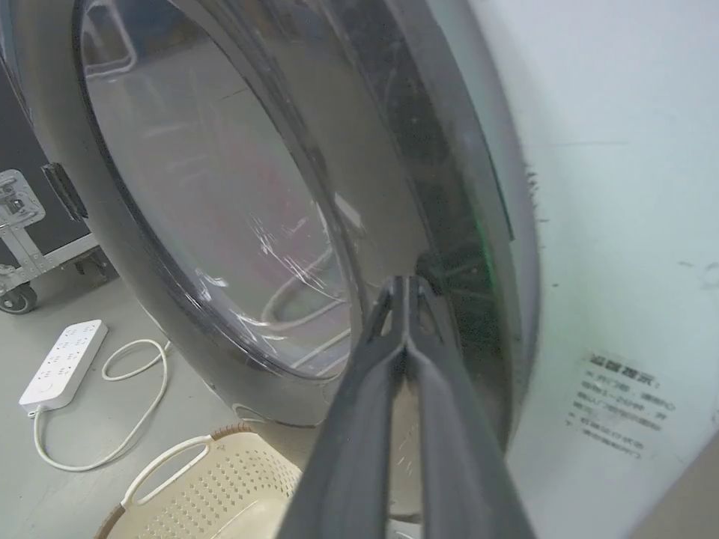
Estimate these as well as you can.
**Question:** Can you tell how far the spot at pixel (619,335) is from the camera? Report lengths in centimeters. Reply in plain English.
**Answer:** The spot at pixel (619,335) has a depth from the camera of 11.0 cm.

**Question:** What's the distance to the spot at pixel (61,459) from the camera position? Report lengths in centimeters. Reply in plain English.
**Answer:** The estimated depth of the spot at pixel (61,459) from the camera is 70.2 cm.

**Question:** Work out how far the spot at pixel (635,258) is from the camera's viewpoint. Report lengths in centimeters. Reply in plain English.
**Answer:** The camera is separated from the spot at pixel (635,258) by 9.5 cm.

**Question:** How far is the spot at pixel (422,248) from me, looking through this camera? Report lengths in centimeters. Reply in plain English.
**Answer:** The depth of the spot at pixel (422,248) is 10.9 cm.

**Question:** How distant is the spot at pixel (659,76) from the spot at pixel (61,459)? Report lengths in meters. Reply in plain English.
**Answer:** The Euclidean distance from the spot at pixel (61,459) to the spot at pixel (659,76) measures 0.961 m.

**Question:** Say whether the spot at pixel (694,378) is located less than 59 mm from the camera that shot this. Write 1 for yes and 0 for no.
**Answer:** 0

